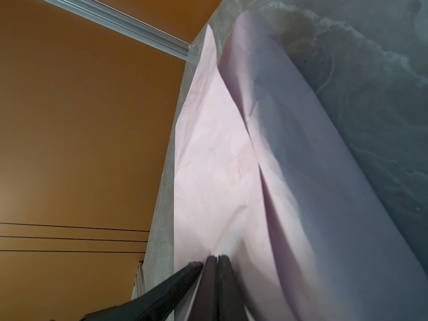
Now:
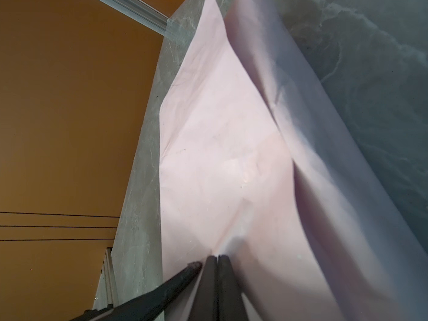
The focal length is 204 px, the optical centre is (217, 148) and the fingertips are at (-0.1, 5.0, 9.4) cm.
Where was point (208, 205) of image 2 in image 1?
[207, 210]
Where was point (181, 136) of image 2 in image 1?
[188, 150]
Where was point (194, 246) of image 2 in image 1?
[198, 249]
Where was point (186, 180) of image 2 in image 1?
[191, 189]
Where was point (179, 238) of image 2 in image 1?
[187, 242]
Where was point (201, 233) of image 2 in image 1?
[203, 236]
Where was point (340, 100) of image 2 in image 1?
[334, 108]
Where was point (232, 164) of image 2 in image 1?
[222, 171]
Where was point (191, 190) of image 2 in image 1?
[195, 197]
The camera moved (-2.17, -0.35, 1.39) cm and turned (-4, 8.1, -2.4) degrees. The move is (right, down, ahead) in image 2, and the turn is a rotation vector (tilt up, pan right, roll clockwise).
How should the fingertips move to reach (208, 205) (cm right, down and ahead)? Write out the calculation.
Match in image 1: (207, 210)
Lens distortion: small
With the camera's turn undone = (207, 210) rotated by (4, -8.1, 2.4) degrees = (176, 195)
Parallax in x = 176 - 208 = -32 px
Pixels from centre = 176 - 217 = -41 px
Depth = (focal length · move right - pixels from centre · move ahead) / parallax = (204 · (-2.17) - (-41) · 1.39) / (-32) = (-442.68 - (-56.99)) / (-32) = -385.69 / (-32) = 12.1 cm
Right of the camera ≈ -0.6 cm
Down from the camera ≈ 3.1 cm
From the fingertips = (right, down, depth) - fingertips = (-0.6, 3.1, 12.1) - (-0.1, 5.0, 9.4) = (-0.5, -1.9, 2.7) cm
Would closing now pinch that exact spot? no
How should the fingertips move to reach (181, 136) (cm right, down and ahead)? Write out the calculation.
Match in image 1: (188, 150)
Lens distortion: small
With the camera's turn undone = (188, 150) rotated by (4, -8.1, 2.4) degrees = (158, 134)
Parallax in x = 158 - 181 = -23 px
Pixels from centre = 158 - 217 = -59 px
Depth = (focal length · move right - pixels from centre · move ahead) / parallax = (204 · (-2.17) - (-59) · 1.39) / (-23) = (-442.68 - (-82.01)) / (-23) = -360.67 / (-23) = 15.7 cm
Right of the camera = (x - centre x) · depth / focal length = (181 - 217) · 15.7 / 204 = -2.8 cm
Down from the camera = (y - centre y) · depth / focal length = (136 - 148) · 15.7 / 204 = -0.9 cm
From the fingertips = (right, down, depth) - fingertips = (-2.8, -0.9, 15.7) - (-0.1, 5.0, 9.4) = (-2.7, -5.9, 6.3) cm
Would closing now pinch that exact spot? no
